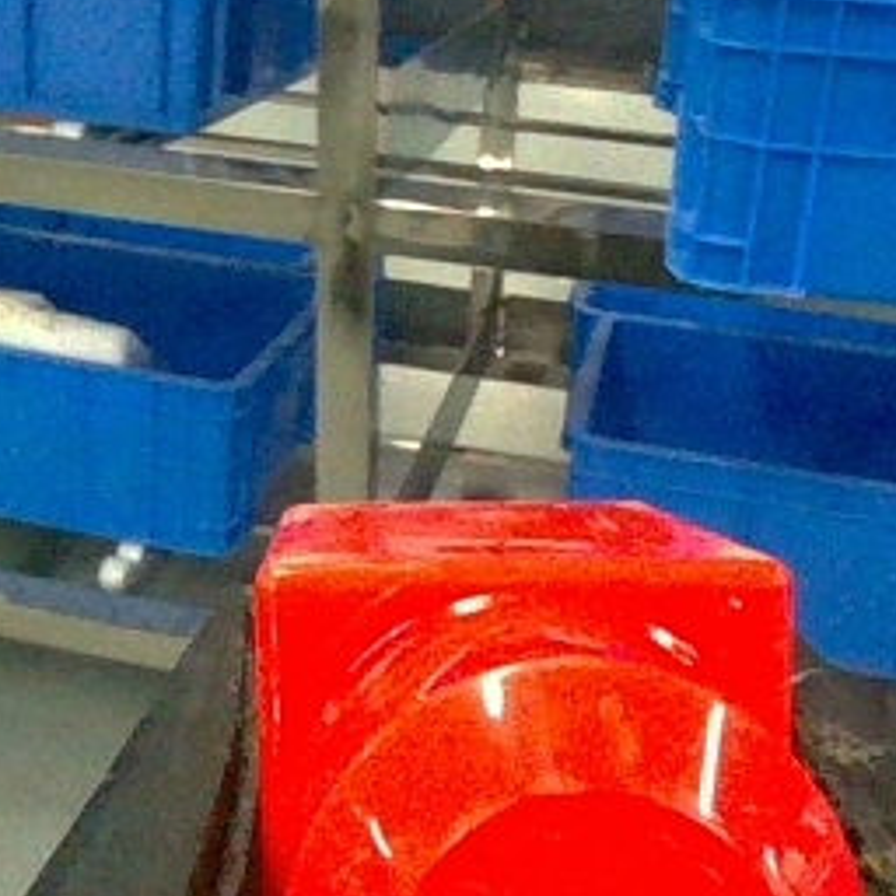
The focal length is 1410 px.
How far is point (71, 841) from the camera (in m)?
0.070
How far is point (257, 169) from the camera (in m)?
0.921
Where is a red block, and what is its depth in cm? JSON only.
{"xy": [558, 866], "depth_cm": 6.3}
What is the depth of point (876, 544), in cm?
106.4
